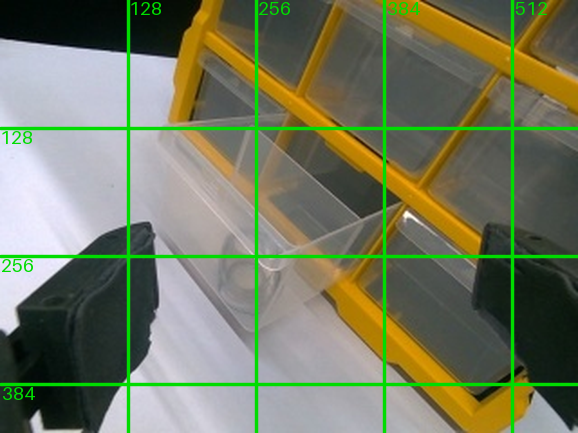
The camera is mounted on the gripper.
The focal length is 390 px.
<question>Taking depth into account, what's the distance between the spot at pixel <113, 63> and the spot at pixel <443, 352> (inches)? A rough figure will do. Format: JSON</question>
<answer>{"value_in": 20}</answer>
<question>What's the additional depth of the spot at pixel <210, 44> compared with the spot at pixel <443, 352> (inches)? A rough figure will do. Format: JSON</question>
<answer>{"value_in": 3}</answer>
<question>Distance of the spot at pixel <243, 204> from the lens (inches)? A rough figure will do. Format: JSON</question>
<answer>{"value_in": 8}</answer>
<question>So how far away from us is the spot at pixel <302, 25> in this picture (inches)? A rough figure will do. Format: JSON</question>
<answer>{"value_in": 12}</answer>
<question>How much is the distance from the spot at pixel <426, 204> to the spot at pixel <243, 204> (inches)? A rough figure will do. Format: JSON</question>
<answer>{"value_in": 5}</answer>
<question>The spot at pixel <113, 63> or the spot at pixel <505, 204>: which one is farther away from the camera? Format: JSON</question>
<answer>{"value": "spot at pixel <113, 63>"}</answer>
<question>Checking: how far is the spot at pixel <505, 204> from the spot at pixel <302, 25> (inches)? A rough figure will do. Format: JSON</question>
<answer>{"value_in": 8}</answer>
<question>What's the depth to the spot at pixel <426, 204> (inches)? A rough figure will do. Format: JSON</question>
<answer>{"value_in": 10}</answer>
